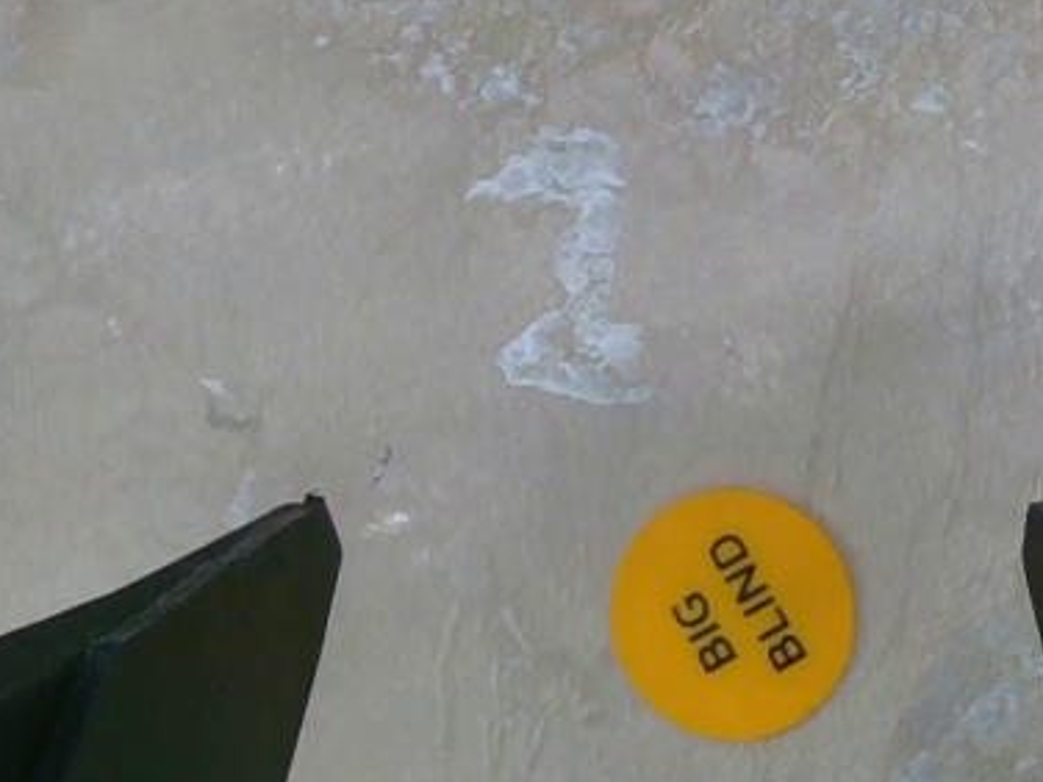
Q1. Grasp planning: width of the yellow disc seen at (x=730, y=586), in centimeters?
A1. I'd estimate 4.8 centimeters.

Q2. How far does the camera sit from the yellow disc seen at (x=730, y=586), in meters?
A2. That's 0.240 meters.

